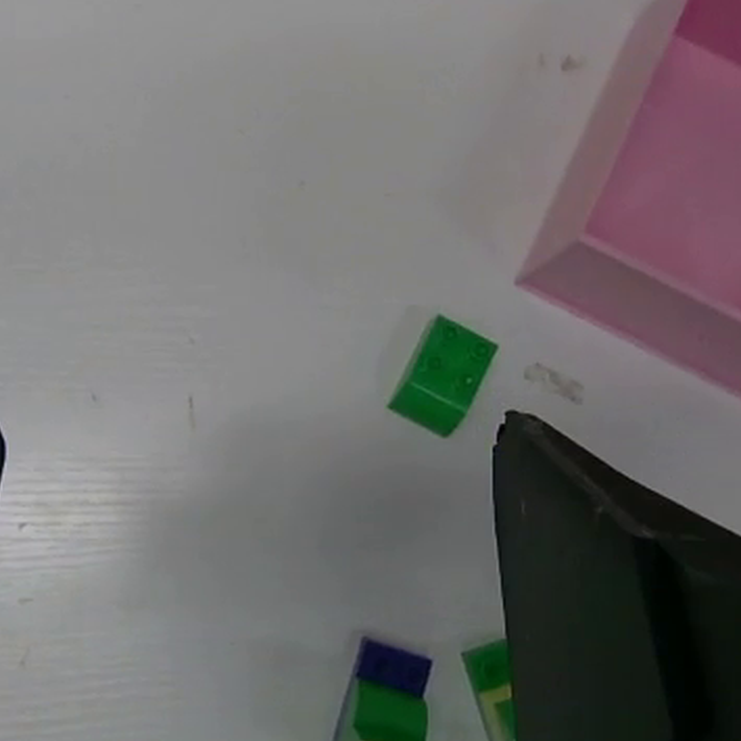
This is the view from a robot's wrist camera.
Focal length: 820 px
**With the wrist camera held in place, toward which side should the wider pink bin at (731, 224) be moved to centre it horizontally in the image?**
left

**Which way across the photo must the wider pink bin at (731, 224) be dragged so that it reaches the green square at (451, 360)? Answer right or left.**
left

**Would a finger opening of 2 inches be too small for the green square at (451, 360)? Answer yes or no.**
no

